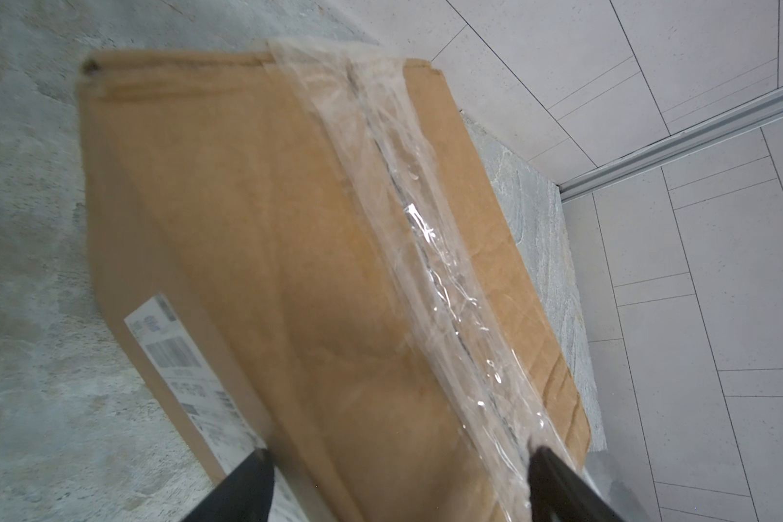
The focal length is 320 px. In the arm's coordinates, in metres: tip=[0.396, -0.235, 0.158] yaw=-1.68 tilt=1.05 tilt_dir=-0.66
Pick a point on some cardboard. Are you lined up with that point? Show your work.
Cardboard: at (227, 221)
Going straight down, the gripper lands at: (230, 439)
Gap right in the image: about -0.054 m
Gap up in the image: about 0.058 m
Image right, in the arm's axes = (cos(yaw), sin(yaw)) = (cos(-1.68), sin(-1.68)) = (-0.109, -0.994)
Image up, in the arm's axes = (-sin(yaw), cos(yaw)) = (0.994, -0.109)
Move = gap right * image right + gap up * image up = -0.054 * (-0.109, -0.994) + 0.058 * (0.994, -0.109) = (0.064, 0.047) m
Target = tip + move = (0.396, -0.235) + (0.064, 0.047) = (0.460, -0.188) m
Length of the move = sqrt(0.064^2 + 0.047^2) = 0.079 m
Lined up (within 0.02 m)? 0.079 >= 0.02, so no
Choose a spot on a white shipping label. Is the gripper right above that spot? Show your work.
White shipping label: at (155, 326)
Going straight down, the gripper lands at: (230, 439)
Gap right in the image: about -0.059 m
Gap up in the image: about 0.040 m
Image right, in the arm's axes = (cos(yaw), sin(yaw)) = (cos(-1.68), sin(-1.68)) = (-0.109, -0.994)
Image up, in the arm's axes = (-sin(yaw), cos(yaw)) = (0.994, -0.109)
Move = gap right * image right + gap up * image up = -0.059 * (-0.109, -0.994) + 0.040 * (0.994, -0.109) = (0.046, 0.054) m
Target = tip + move = (0.396, -0.235) + (0.046, 0.054) = (0.442, -0.181) m
Length of the move = sqrt(0.046^2 + 0.054^2) = 0.071 m
Lined up (within 0.02 m)? 0.071 >= 0.02, so no
